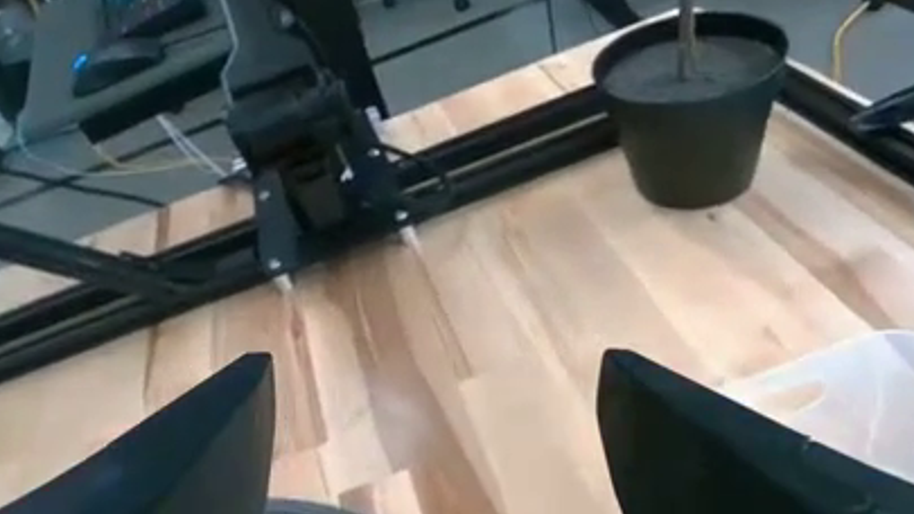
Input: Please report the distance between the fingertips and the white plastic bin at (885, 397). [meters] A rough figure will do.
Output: 0.35
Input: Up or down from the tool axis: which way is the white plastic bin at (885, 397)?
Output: down
